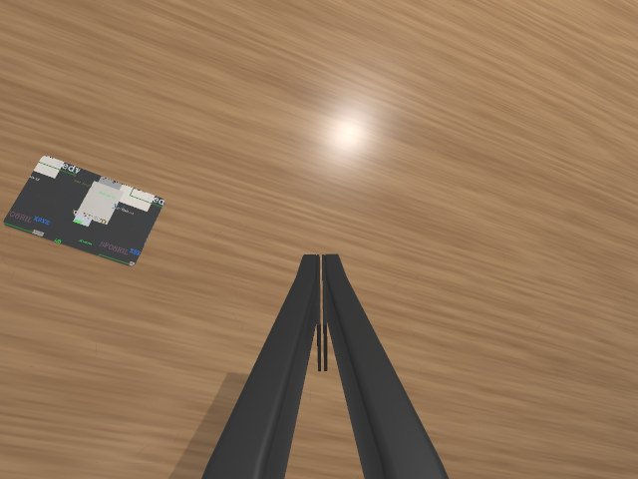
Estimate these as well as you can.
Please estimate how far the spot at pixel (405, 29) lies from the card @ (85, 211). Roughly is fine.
0.33 m.
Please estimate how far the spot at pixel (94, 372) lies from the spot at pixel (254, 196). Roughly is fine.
0.16 m.
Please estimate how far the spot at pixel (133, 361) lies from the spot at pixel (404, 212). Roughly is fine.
0.24 m.
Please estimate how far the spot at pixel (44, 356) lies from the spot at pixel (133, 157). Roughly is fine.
0.15 m.
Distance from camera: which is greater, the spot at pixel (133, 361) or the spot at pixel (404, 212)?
The spot at pixel (404, 212).
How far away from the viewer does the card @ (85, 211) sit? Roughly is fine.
0.18 m.
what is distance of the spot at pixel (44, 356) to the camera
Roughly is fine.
0.16 m.
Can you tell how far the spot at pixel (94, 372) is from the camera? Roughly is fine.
0.17 m.
